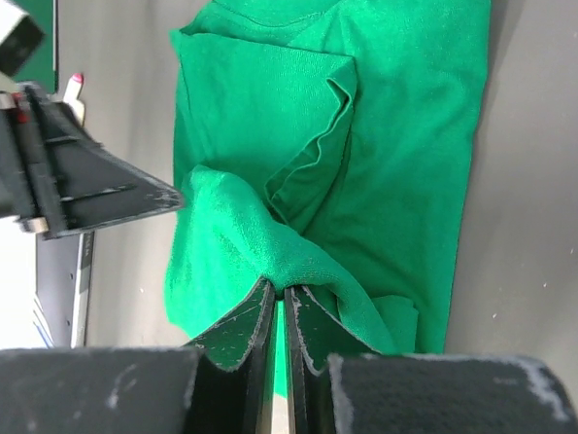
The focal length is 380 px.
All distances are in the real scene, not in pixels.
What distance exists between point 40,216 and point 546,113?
28.7 cm

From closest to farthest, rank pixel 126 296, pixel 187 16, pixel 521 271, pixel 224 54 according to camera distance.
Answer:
pixel 521 271 < pixel 224 54 < pixel 187 16 < pixel 126 296

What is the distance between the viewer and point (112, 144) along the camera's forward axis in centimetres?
43.9

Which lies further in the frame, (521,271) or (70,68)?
(70,68)

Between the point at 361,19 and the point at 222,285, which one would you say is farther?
the point at 222,285

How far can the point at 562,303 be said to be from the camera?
0.16m

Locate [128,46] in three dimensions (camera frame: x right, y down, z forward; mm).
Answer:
(-164, -174, 390)

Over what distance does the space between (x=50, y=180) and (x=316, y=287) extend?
0.20 meters

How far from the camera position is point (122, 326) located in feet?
1.58

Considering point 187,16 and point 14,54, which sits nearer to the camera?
point 14,54

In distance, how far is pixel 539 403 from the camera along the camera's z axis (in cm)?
3.1

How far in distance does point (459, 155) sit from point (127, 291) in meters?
0.41

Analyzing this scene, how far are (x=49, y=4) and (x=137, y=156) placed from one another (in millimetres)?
281

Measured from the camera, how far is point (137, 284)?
43.9 centimetres

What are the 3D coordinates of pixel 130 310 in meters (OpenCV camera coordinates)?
(-0.193, 0.115, 0.461)

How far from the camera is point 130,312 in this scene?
462mm

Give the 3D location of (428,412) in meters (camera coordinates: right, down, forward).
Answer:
(0.011, 0.016, 0.030)

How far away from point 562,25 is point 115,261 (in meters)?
0.48

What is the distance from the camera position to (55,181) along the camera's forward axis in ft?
0.82

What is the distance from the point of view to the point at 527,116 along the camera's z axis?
16.5 centimetres

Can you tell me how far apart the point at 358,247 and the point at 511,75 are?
11.4cm

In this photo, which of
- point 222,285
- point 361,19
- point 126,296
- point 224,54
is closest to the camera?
point 361,19

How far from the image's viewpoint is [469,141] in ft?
0.58
